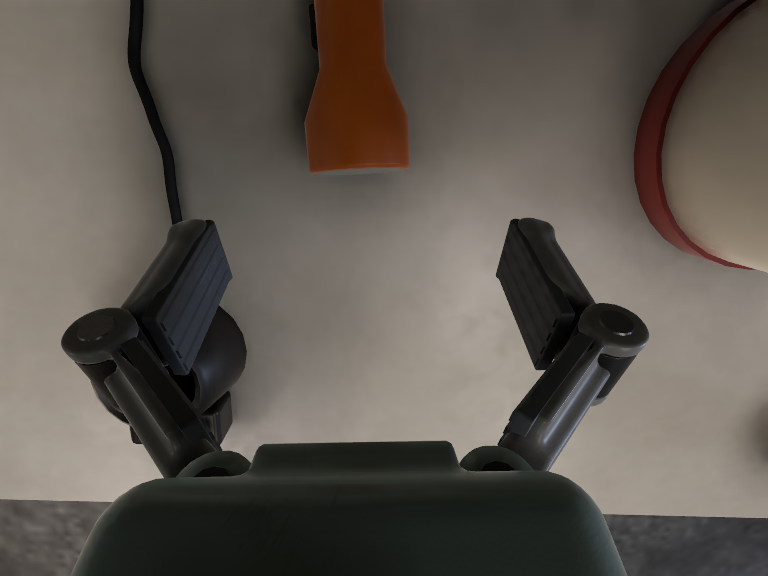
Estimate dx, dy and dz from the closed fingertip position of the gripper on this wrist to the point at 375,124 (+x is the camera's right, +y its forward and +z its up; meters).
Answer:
(0.003, 0.044, 0.062)

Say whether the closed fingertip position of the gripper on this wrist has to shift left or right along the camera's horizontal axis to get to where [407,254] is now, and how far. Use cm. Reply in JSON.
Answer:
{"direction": "right", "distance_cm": 2.2}

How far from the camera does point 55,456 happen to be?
29.5 cm

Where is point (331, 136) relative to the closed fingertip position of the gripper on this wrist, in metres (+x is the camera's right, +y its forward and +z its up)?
(-0.018, 0.046, 0.057)

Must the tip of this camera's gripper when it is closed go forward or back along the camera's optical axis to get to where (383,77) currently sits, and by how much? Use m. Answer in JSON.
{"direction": "forward", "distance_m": 0.050}

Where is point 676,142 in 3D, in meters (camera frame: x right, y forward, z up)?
(0.156, 0.207, 0.078)

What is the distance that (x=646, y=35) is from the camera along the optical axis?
0.713 ft

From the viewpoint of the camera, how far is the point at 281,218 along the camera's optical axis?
244 mm

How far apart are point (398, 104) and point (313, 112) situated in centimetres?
4.1

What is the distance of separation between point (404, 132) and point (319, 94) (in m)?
0.044

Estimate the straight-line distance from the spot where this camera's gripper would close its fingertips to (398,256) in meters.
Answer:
0.119

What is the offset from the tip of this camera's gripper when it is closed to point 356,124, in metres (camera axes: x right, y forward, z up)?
(-0.006, 0.043, 0.061)

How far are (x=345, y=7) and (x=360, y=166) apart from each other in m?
0.071

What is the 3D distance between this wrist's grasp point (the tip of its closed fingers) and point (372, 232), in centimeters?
11.4

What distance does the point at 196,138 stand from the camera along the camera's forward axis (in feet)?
0.749

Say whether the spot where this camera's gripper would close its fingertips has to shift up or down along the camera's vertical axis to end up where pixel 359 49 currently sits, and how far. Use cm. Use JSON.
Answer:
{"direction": "up", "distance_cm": 9.7}

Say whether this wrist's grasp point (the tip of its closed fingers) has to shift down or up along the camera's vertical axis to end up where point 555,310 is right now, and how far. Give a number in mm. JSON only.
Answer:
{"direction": "down", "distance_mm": 20}

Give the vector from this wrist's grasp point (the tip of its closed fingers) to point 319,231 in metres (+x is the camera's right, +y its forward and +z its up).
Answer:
(-0.034, 0.111, 0.022)

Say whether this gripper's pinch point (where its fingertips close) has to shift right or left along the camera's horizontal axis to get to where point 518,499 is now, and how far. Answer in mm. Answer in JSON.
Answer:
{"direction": "right", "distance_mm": 25}

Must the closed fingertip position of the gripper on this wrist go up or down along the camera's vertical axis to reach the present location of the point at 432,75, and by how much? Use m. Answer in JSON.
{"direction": "up", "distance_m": 0.107}
